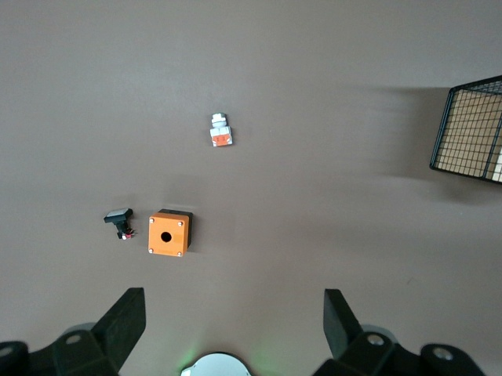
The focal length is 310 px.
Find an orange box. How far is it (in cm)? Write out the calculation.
Location: (169, 230)
Endpoints: (149, 231), (190, 234)
Span in pixels = sqrt((190 - 149)^2 + (234 - 231)^2) = 41 px
Physical span ≈ 8.1 cm
Distance from the camera = focal length * physical span / span in pixels = 310 * 8.1 / 41 = 61.2 cm
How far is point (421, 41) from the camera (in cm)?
56.1
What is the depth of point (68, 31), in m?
0.597
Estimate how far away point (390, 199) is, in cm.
62.3
